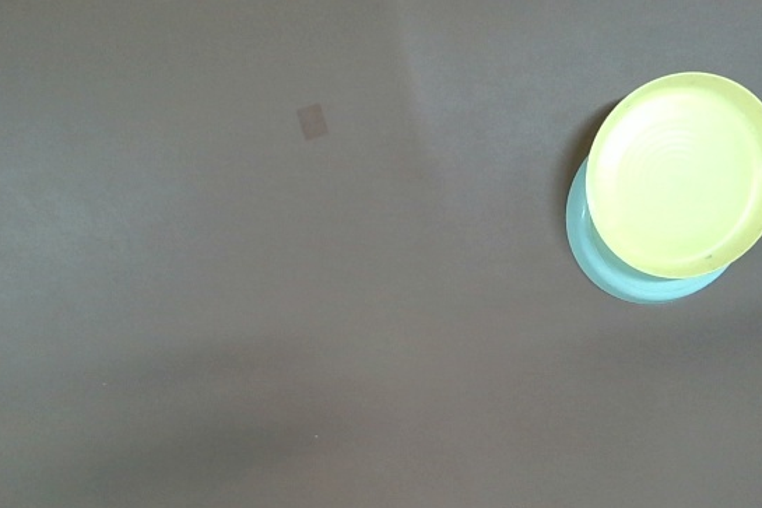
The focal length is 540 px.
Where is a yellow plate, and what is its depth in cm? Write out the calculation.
Pixel: (688, 158)
Edges: (685, 73), (685, 277)
Apparent span = 277 − 73 = 204 px
Actual span ≈ 17.5 cm
Distance from the camera = focal length × actual span / apparent span = 540 × 17.5 / 204 = 46.3 cm
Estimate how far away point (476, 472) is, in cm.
57.8
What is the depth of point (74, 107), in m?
0.515
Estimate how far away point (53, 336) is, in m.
0.553
